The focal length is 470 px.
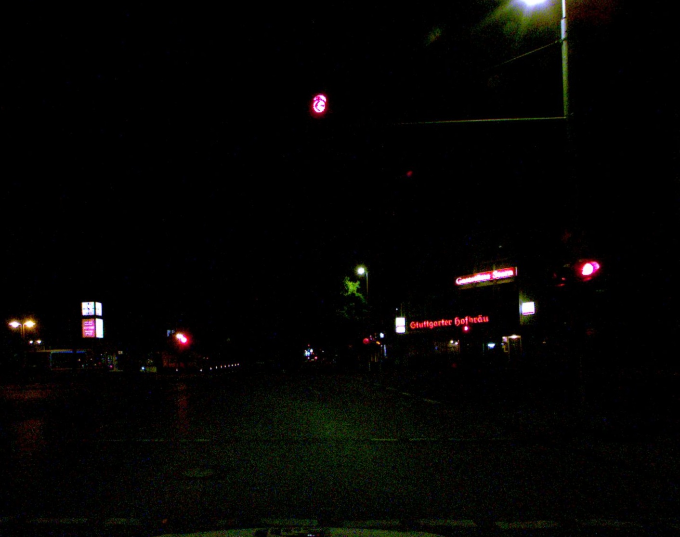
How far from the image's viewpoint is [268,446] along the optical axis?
7095mm

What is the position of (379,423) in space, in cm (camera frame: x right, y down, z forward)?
(87, 328, 987)

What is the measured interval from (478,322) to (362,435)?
29.9m

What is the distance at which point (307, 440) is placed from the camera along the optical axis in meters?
7.76

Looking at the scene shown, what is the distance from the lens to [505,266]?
35.9m

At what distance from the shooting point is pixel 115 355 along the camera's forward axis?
4971cm

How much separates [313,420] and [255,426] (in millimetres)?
1504

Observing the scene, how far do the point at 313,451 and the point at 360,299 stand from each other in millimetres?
33065

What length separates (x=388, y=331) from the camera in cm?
5181

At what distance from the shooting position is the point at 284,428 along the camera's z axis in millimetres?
9017

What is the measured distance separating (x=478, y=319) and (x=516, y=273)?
4240 mm

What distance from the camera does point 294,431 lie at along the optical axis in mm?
8616

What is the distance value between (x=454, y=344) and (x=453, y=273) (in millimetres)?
6167

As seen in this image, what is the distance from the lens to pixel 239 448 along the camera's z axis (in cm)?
704

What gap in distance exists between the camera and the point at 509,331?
3730 cm

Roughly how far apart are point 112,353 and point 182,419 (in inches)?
1863

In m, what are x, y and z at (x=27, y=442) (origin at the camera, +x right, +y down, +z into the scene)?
(-5.73, 3.08, 7.64)

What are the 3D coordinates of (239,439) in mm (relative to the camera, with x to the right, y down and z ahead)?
(-1774, 2965, 7809)
